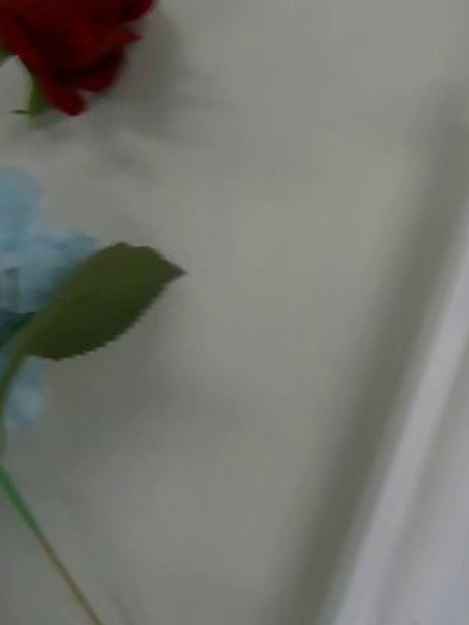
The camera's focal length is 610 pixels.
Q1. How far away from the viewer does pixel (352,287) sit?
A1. About 288 millimeters.

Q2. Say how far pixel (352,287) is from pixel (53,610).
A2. About 228 millimeters.

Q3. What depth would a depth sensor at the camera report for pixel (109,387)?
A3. About 312 millimeters.

